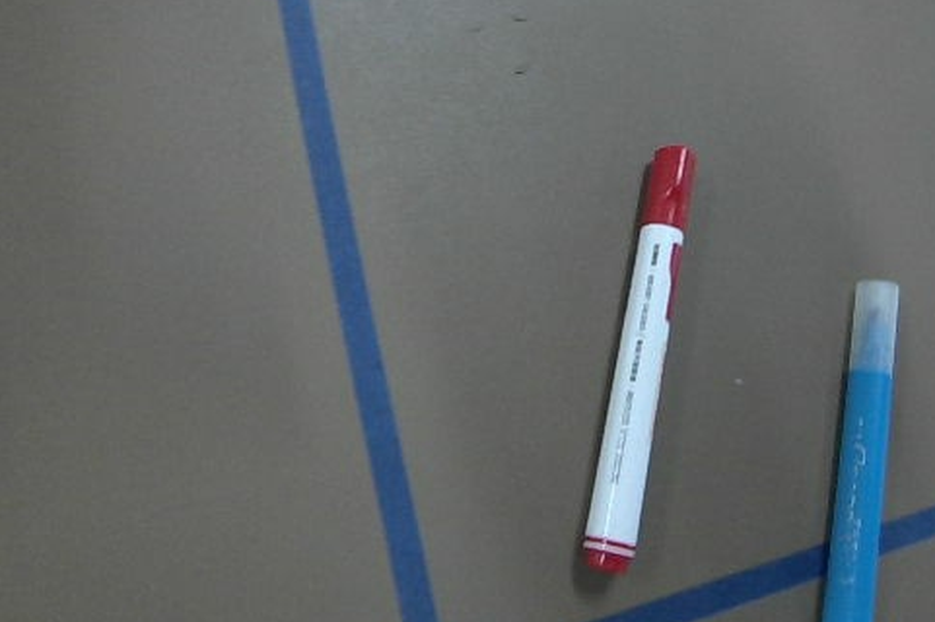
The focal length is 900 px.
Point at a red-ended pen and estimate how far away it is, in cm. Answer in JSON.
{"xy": [611, 537], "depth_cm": 26.9}
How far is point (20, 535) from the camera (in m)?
0.226
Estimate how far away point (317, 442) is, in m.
0.259
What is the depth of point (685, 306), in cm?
31.7
